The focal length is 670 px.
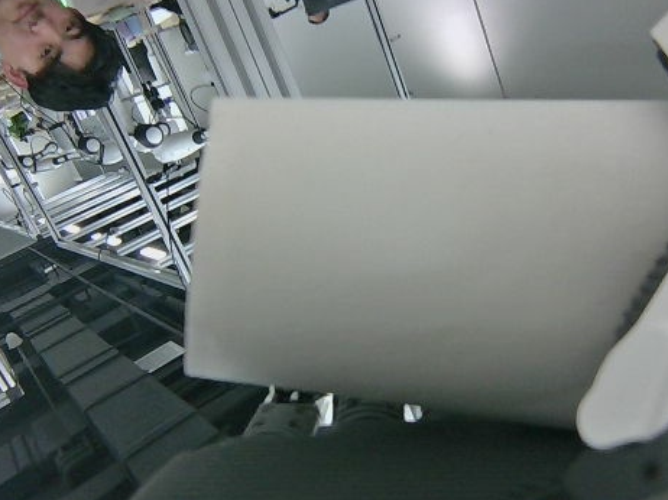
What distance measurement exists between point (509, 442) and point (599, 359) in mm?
21

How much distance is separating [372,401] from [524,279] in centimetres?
4.3

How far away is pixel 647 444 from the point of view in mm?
83

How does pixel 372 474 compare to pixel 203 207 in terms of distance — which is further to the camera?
pixel 203 207

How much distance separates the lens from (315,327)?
12.2cm

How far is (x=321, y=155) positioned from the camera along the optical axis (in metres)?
0.122

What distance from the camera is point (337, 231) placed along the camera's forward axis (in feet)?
0.385

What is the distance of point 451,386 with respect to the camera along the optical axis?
121mm

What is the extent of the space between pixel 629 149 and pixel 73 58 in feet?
4.627

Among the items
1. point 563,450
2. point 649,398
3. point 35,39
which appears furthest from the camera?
point 35,39

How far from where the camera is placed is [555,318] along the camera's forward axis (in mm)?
110

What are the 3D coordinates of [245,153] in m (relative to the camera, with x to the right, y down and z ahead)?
(-0.016, -0.018, 0.125)

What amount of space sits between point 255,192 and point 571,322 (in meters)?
0.060

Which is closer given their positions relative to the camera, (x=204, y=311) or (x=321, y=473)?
(x=321, y=473)

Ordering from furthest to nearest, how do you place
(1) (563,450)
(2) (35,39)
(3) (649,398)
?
(2) (35,39), (1) (563,450), (3) (649,398)

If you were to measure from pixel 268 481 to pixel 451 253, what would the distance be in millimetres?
46

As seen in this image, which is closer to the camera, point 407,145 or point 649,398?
point 649,398

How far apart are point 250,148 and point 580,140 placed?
59mm

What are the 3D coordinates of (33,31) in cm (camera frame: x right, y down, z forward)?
(-56.1, -41.2, 129.9)

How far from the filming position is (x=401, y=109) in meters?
0.122

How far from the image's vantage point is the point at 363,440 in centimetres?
11.2

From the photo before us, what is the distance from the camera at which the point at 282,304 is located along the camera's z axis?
12.2cm

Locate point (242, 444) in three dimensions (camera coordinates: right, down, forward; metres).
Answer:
(-0.015, 0.032, 0.113)
